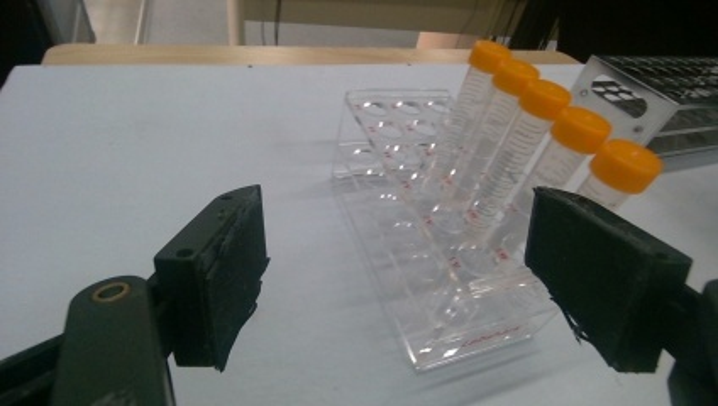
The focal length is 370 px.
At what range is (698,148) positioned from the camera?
40.8cm

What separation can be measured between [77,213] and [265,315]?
0.133 m

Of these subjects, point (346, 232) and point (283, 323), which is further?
point (346, 232)

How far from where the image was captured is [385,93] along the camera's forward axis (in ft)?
0.788

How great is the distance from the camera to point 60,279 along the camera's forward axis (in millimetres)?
187

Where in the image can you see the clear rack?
(398,246)

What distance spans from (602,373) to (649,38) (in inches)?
51.09

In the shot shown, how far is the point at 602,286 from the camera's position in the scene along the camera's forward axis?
0.075m

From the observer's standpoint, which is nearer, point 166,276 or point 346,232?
point 166,276

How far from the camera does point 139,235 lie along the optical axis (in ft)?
0.706

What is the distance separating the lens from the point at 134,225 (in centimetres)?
22.0

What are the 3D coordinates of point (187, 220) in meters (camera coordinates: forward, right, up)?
(0.229, -0.107, -0.011)

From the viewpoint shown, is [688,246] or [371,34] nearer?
[688,246]

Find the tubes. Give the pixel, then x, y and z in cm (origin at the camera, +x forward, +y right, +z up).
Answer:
[530,134], at (17.3, 8.1, 3.3)

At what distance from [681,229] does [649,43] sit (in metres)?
1.105

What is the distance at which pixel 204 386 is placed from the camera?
0.163 metres

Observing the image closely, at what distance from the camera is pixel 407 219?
263 millimetres

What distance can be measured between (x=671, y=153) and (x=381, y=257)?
371 millimetres

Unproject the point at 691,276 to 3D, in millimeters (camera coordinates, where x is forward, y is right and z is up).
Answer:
(271, 247, -55)
